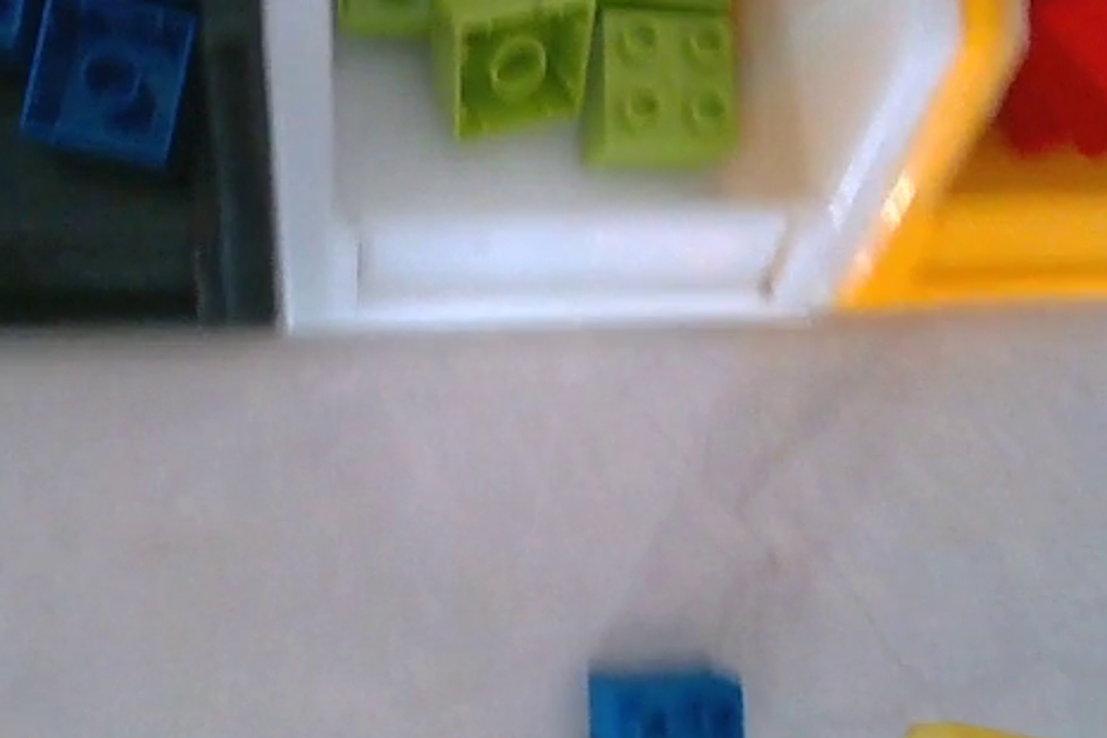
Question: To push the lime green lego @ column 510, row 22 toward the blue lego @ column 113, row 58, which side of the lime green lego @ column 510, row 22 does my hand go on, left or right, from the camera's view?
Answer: right

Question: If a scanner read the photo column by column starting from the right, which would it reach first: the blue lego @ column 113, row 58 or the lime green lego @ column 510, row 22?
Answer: the lime green lego

